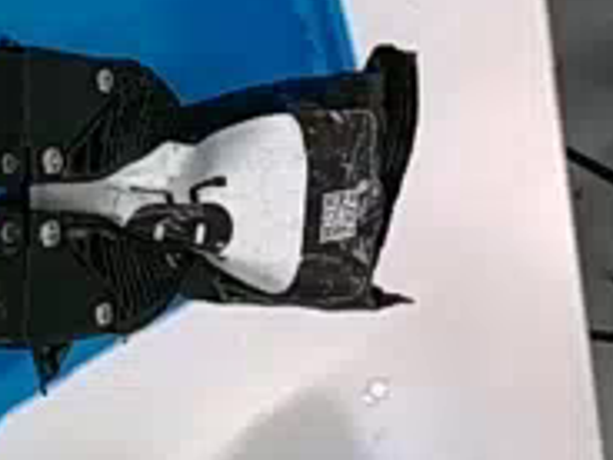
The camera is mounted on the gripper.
How far does the point at (428, 118) lie from the point of view of this shot?
39.0 centimeters
camera to the point at (301, 425) longer than camera to the point at (528, 281)? True or false?
false
Looking at this photo, is the point at (428, 405) farther from the camera than the point at (578, 351)? True or false?
false
